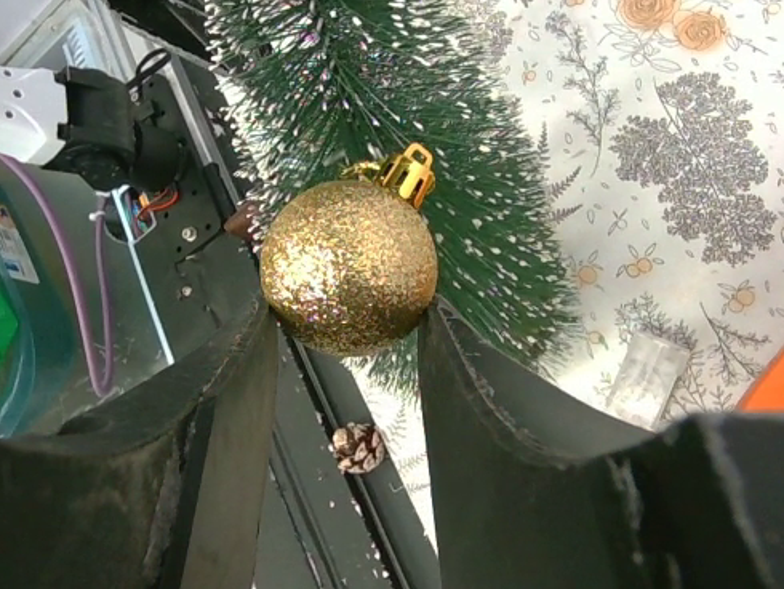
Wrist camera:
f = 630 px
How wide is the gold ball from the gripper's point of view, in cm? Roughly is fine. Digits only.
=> 4
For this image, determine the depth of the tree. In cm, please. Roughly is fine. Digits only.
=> 16
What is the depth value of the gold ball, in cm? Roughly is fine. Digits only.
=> 12
